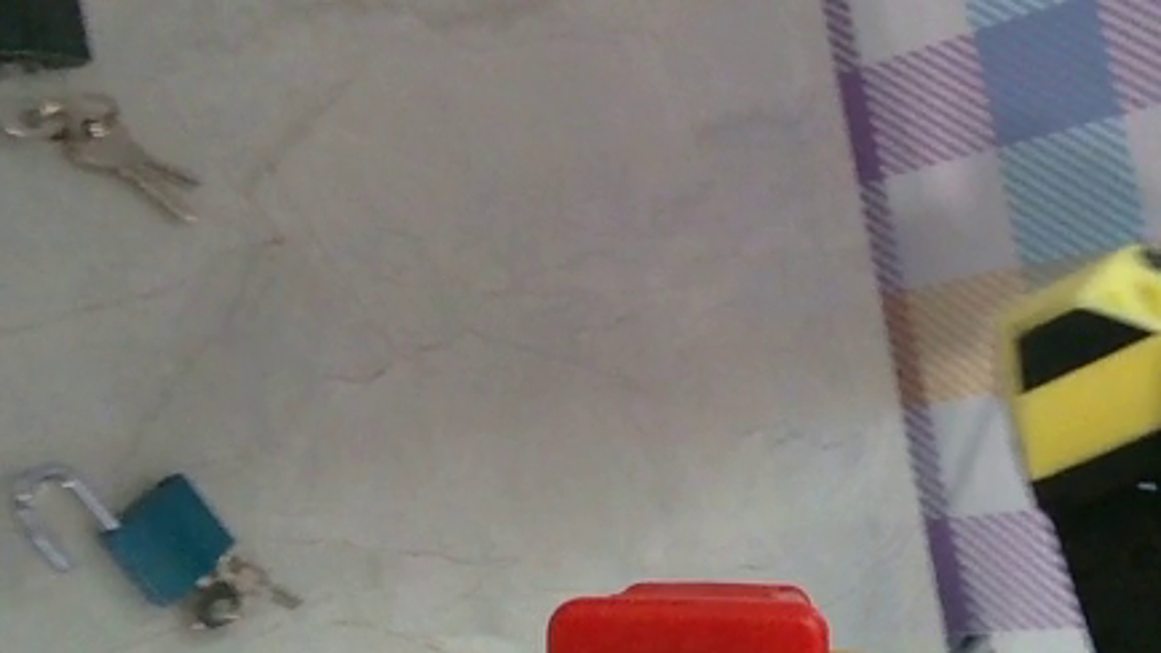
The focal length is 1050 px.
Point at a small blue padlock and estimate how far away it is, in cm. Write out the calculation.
Pixel: (169, 541)
Edge pixels: (137, 588), (181, 473)
Apparent size = √((181 - 137)² + (588 - 473)²) = 123 px
Physical size ≈ 3.0 cm
Distance from the camera = focal length × physical size / apparent size = 1050 × 3.0 / 123 = 25.6 cm
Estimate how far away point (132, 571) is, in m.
0.262
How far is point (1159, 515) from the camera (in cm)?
23.7
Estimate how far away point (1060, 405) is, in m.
0.212
